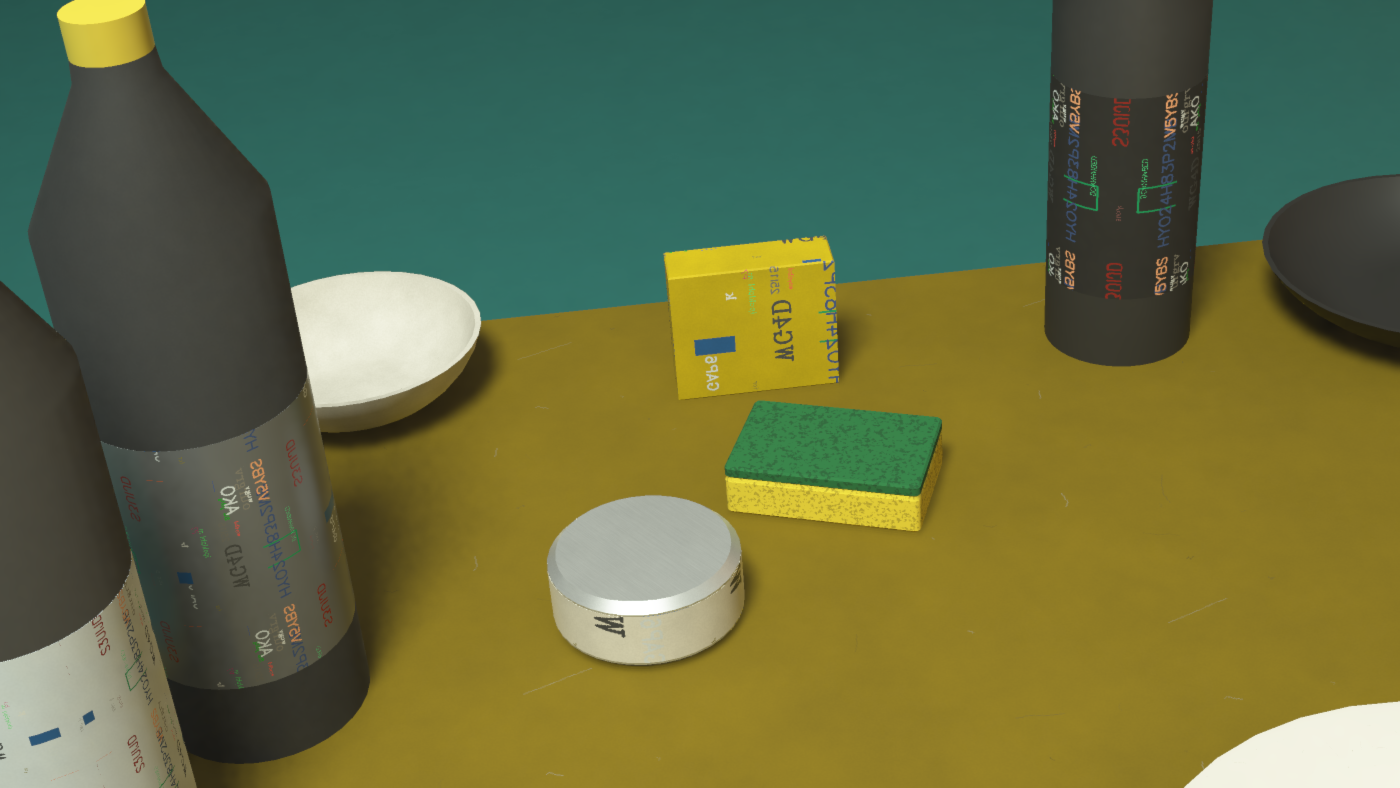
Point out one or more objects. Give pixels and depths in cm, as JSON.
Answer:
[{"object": "can", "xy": [646, 580], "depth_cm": 84.6}, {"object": "box", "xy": [752, 317], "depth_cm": 100.8}]

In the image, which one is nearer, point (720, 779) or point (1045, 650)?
point (720, 779)

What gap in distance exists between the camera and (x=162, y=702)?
0.70 m

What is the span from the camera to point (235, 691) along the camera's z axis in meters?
0.80

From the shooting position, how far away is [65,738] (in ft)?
2.17

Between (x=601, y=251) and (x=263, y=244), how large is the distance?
1.75 m

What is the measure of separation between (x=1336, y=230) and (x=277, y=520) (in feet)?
2.07

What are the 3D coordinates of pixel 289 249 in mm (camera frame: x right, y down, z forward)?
(-524, -184, 2538)

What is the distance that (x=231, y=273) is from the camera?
71.3 cm

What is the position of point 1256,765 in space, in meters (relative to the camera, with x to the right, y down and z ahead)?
(0.210, 0.140, 0.751)

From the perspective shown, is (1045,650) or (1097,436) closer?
(1045,650)

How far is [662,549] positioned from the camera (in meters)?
0.86

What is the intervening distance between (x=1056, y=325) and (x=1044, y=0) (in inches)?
84.11

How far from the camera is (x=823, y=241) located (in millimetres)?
1013

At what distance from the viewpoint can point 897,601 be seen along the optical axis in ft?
2.88

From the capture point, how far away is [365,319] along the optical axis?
1093 mm

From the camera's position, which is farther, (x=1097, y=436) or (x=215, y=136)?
(x=1097, y=436)

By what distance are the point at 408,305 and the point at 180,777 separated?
1.373 ft
